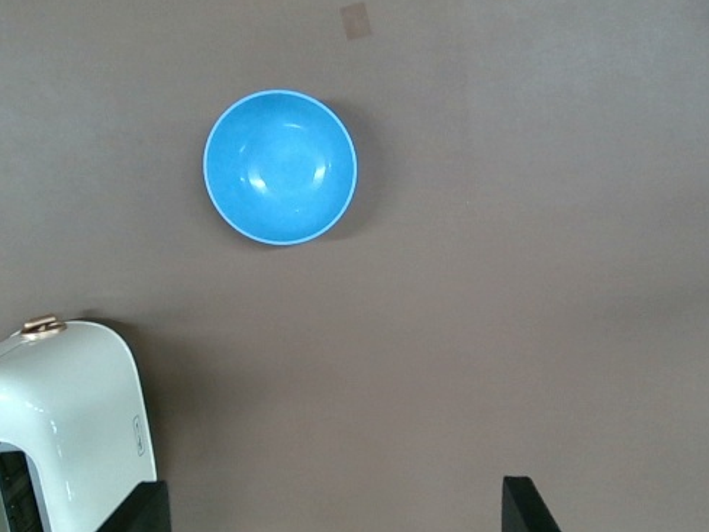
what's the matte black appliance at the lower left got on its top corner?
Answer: It's glossy white, not matte black; there's a bronze-coloured metal piece there.
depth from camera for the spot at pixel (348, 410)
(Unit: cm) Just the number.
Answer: 59.6
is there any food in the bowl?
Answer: No, the bowl is empty.
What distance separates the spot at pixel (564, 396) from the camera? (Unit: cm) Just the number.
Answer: 59.0
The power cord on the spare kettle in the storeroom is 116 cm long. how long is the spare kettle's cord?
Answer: The spare kettle's cord is 116 cm long.
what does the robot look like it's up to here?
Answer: It may be about to handle the bowl or the white appliance, but the photo doesn't show which.
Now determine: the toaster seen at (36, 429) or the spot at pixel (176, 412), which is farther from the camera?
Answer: spot at pixel (176, 412)
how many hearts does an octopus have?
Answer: Three hearts
